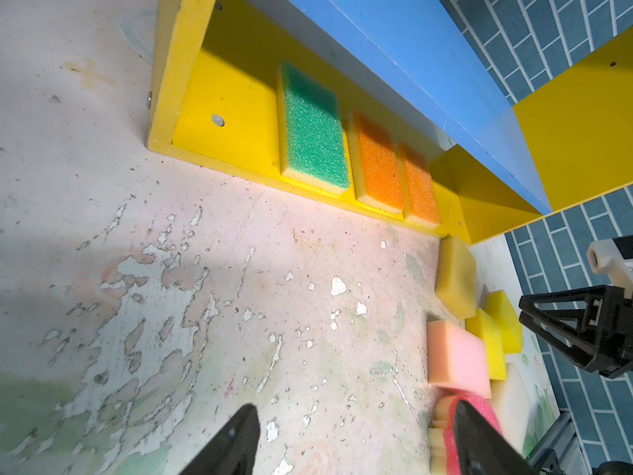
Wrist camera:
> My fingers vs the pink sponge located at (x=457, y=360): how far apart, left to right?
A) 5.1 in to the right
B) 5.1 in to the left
A
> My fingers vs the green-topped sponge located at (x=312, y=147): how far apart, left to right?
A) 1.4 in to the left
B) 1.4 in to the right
A
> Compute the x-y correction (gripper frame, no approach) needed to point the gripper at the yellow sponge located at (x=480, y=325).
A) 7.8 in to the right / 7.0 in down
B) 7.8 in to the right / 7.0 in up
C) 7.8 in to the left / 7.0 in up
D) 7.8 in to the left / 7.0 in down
A
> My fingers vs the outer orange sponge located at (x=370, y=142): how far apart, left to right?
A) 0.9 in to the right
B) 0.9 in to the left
A
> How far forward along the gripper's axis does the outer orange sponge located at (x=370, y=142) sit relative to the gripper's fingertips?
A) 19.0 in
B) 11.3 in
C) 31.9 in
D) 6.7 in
B
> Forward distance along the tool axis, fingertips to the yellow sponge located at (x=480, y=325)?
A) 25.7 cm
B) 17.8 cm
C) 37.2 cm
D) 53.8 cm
A
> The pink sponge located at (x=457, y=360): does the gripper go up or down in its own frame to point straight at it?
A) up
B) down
B
